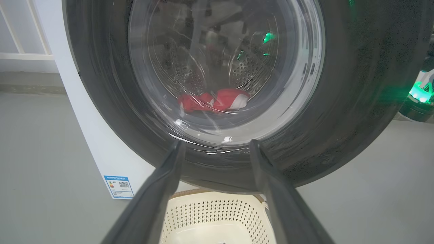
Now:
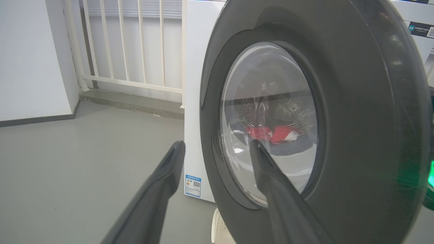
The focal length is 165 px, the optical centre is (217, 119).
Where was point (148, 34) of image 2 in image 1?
out of view
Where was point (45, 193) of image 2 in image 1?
out of view
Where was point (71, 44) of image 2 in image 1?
out of view
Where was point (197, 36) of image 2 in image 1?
out of view
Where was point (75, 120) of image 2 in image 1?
out of view
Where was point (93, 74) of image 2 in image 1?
out of view
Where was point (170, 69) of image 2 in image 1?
hidden
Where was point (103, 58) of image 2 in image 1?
out of view
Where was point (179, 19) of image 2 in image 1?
out of view
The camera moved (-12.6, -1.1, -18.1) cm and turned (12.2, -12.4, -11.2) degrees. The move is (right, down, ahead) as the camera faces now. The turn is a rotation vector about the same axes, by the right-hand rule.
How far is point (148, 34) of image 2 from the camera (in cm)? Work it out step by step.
Match in image 1: out of view, so can't triangulate
Depth by eye ≈ 121.3 cm
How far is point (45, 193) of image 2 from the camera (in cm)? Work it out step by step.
Match in image 1: out of view, so can't triangulate
Depth by eye ≈ 61.7 cm
